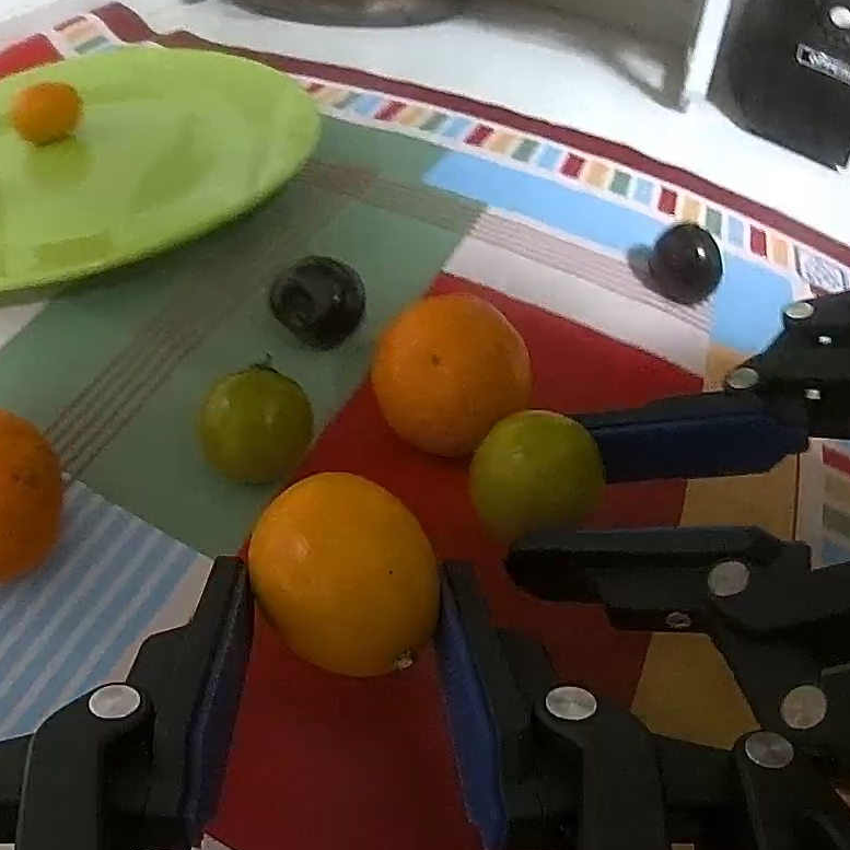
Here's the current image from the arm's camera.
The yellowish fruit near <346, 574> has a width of 3.0 centimeters.
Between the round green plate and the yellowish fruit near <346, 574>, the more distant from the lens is the round green plate.
